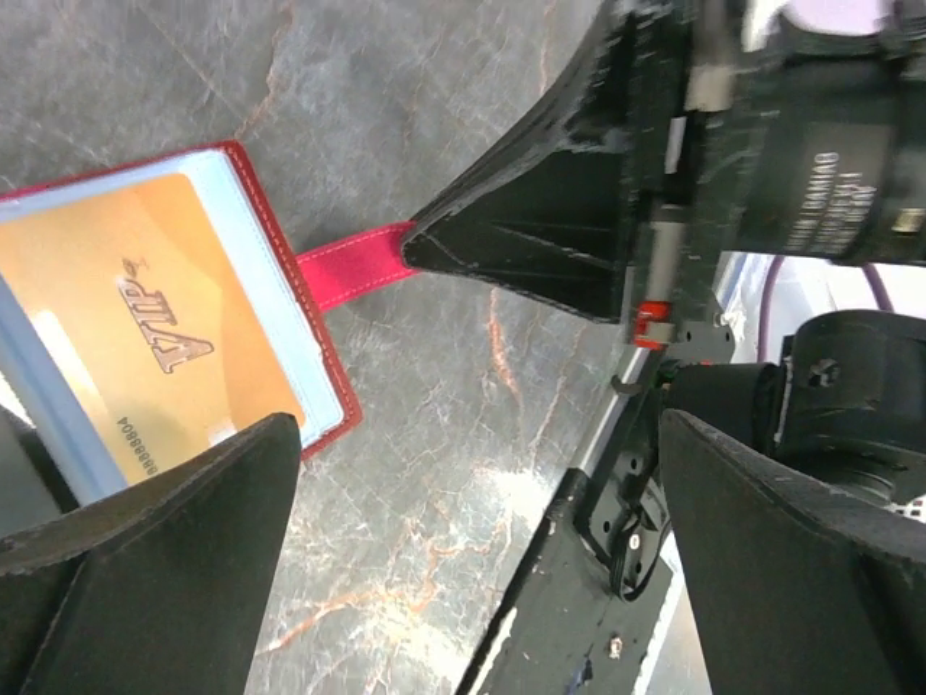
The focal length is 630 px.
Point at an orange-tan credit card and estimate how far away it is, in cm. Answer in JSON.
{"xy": [110, 261], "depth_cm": 16.6}
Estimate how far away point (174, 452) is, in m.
0.175
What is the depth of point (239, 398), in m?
0.189
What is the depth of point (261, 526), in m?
0.124
